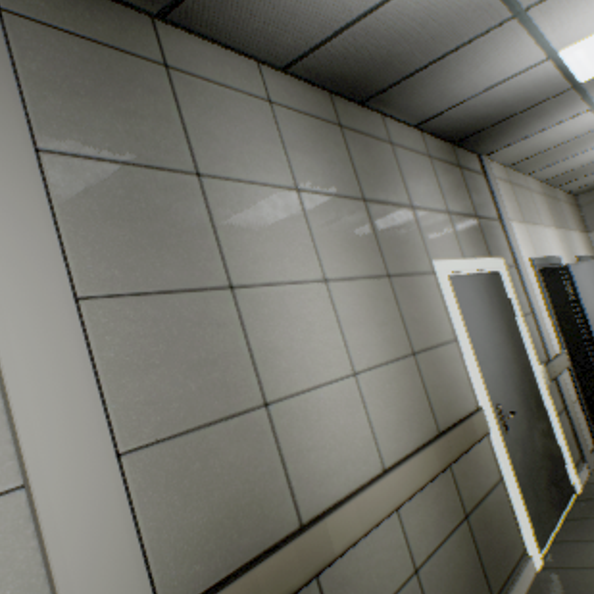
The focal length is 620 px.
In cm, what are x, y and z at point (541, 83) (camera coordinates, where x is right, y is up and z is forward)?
(176, 159, 526)

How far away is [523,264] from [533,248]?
3.01 feet

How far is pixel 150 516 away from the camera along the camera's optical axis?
1.75m

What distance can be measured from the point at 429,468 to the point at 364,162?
1.93 m

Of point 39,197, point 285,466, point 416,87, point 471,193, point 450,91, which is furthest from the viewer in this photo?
point 471,193

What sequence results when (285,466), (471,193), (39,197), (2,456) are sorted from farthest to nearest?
1. (471,193)
2. (285,466)
3. (39,197)
4. (2,456)

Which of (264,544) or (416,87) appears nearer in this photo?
(264,544)

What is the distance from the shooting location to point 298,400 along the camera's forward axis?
2639 mm

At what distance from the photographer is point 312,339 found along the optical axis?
9.50ft

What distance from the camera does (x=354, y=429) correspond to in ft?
9.73

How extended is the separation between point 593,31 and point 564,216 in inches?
245

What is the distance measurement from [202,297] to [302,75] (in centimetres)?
185

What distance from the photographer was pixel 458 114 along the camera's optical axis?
17.4 feet

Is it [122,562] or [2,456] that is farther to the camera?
[122,562]

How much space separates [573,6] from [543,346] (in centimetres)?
345

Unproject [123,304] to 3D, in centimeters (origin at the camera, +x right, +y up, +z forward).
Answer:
(-57, -3, 193)

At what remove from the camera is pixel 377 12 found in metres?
3.27

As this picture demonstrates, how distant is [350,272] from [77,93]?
6.01 ft

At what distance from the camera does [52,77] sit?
1984 millimetres

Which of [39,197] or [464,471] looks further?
[464,471]

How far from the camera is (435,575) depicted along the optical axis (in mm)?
3191

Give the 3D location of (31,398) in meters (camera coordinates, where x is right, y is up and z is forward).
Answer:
(-0.69, -0.27, 1.49)

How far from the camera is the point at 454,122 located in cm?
547
